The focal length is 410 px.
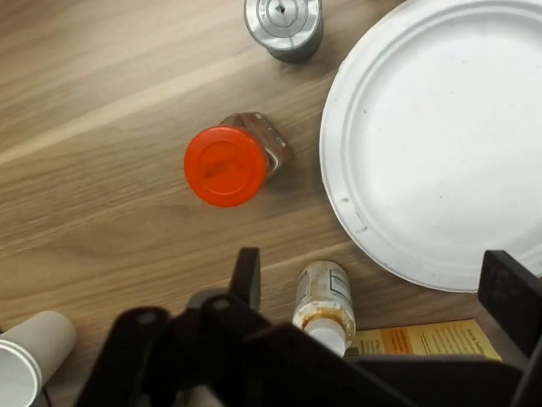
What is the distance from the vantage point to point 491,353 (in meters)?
0.281

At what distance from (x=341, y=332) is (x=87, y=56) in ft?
0.900

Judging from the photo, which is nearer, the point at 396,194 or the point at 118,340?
the point at 118,340

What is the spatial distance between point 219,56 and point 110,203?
149 millimetres

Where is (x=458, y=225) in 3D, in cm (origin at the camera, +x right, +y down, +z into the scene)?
(14.5, 1.7, 31.1)

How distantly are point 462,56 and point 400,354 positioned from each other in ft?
0.718

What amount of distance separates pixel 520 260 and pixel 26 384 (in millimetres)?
387

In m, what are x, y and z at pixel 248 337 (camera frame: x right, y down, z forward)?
(-0.005, 0.031, 0.095)

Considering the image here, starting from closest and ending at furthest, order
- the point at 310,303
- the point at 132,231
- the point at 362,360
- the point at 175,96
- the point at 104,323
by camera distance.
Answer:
the point at 362,360, the point at 310,303, the point at 175,96, the point at 132,231, the point at 104,323

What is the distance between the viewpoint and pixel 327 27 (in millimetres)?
295

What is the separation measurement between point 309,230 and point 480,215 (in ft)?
0.433

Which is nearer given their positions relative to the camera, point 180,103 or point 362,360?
point 362,360

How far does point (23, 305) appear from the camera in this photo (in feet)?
1.262

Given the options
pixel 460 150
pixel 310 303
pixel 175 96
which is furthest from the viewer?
pixel 175 96

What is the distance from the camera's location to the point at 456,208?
1.014 feet

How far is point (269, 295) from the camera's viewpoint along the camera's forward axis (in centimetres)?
34.9

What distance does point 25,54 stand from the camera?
33.3 cm

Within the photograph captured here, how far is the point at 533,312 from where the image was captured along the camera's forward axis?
0.400 feet

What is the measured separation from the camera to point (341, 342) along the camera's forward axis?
9.40 inches

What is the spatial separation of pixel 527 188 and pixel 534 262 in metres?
0.054

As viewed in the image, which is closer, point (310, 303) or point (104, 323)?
point (310, 303)

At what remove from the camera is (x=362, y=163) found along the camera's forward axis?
309 mm

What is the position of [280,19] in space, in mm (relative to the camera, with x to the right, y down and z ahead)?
(6, -105, 238)
